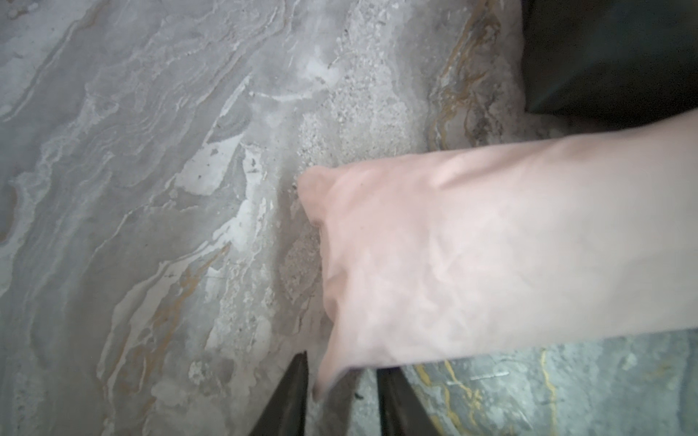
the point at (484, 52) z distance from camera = 116 millimeters.
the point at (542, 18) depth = 95 millimeters.
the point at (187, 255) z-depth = 114 millimeters.
